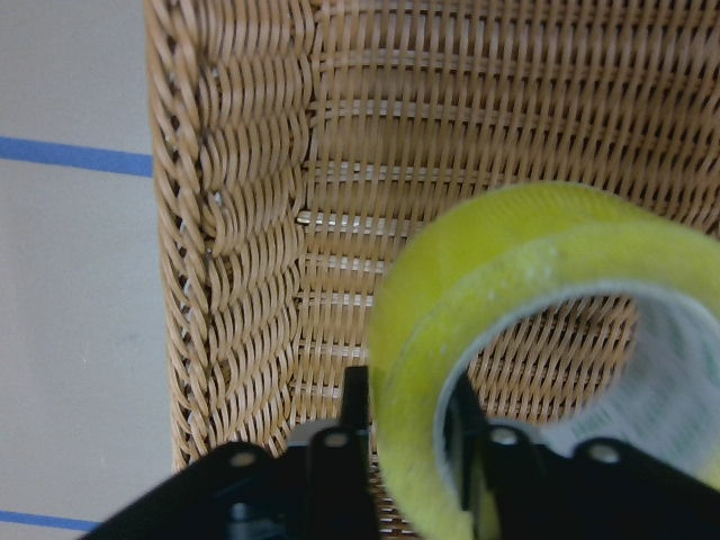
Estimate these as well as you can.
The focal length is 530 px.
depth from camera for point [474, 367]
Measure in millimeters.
252 millimeters

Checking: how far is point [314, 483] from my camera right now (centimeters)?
9.2 centimeters

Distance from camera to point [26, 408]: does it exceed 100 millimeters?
Yes

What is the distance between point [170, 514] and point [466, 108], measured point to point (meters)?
0.170 meters

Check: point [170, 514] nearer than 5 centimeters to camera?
No

